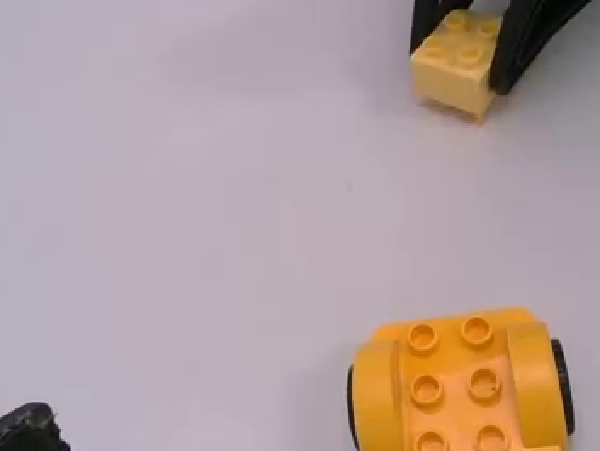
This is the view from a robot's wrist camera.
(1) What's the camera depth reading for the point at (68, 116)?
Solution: In camera coordinates, the point at (68, 116) has a depth of 13.9 inches.
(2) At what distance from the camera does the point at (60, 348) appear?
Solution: The point at (60, 348) has a depth from the camera of 10.4 inches.
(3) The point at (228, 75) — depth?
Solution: In camera coordinates, the point at (228, 75) has a depth of 13.1 inches.
